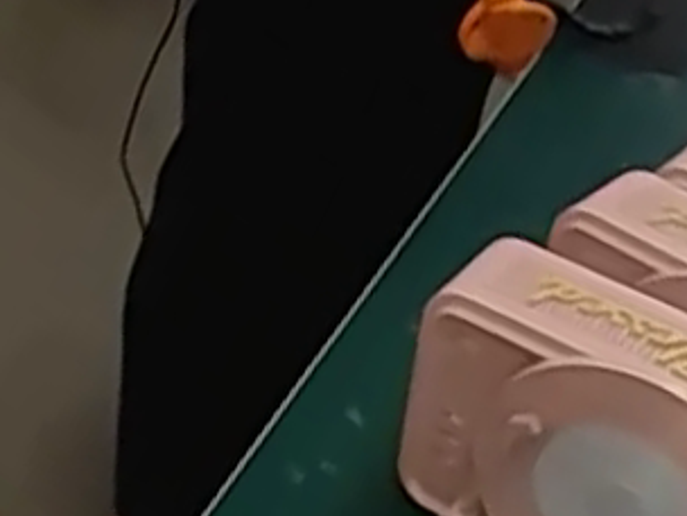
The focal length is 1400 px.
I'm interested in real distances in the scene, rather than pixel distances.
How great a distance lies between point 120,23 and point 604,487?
1835mm

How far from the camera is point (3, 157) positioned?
217.8 centimetres

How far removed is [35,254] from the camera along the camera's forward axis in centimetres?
215.1

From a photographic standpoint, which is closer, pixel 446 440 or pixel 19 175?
pixel 446 440

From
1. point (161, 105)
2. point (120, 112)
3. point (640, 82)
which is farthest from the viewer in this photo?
point (120, 112)

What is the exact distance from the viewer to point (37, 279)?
2150mm

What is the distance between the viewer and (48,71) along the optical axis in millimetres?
2176

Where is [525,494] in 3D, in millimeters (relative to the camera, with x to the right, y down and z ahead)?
(61, 79, 470)

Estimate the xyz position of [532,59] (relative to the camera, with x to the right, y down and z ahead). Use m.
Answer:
(0.112, -0.117, 0.845)

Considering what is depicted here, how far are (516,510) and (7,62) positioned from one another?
1878 millimetres

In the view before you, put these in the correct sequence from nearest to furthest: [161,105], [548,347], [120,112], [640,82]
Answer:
[548,347] < [640,82] < [161,105] < [120,112]

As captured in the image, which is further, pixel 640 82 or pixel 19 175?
pixel 19 175

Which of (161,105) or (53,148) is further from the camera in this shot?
(53,148)

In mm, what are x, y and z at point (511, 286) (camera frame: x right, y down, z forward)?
(55, 9, 461)

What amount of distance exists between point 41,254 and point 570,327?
1781mm

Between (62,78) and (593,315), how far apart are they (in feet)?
5.961

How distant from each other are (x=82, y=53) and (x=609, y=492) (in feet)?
6.051

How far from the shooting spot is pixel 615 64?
845 mm

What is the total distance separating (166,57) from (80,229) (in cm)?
97.7

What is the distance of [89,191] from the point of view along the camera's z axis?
2109mm

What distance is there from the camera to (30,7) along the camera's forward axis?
2.259 meters

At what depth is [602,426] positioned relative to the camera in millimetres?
435

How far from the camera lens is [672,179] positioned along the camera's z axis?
0.534 meters
